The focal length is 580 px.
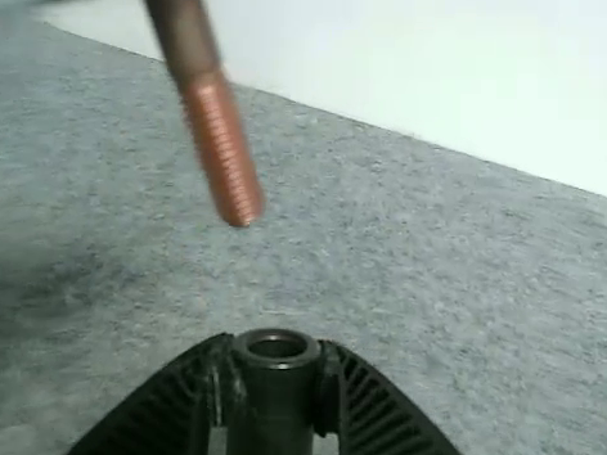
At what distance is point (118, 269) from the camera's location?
30.5 centimetres

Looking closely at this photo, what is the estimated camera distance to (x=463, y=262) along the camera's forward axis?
334 mm

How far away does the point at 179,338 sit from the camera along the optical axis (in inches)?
10.50

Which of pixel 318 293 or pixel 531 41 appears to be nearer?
pixel 318 293

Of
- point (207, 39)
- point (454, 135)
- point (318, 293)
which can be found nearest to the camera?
point (207, 39)

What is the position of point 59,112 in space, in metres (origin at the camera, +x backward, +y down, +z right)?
(-0.457, -0.090, -0.190)

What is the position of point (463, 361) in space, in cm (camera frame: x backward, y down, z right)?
(-26.9, 6.3, 7.5)

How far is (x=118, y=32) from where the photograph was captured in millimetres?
584

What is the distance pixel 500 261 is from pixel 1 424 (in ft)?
0.868

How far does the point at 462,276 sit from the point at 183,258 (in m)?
0.155

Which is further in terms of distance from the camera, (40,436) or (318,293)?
(318,293)

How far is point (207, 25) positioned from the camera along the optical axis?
0.095 meters

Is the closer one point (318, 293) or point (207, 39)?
point (207, 39)

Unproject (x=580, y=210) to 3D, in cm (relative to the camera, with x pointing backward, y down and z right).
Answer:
(-39.3, -1.2, 18.7)

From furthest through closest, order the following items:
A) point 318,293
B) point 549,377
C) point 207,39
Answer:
point 318,293 > point 549,377 > point 207,39

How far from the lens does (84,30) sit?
60.7cm

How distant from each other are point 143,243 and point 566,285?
23.8 centimetres

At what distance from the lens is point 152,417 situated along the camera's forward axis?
0.317 ft

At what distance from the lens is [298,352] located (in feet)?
0.413

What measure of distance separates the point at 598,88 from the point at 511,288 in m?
0.163

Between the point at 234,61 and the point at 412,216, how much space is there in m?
0.250

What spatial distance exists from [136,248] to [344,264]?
115mm

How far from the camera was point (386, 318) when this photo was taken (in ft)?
0.948
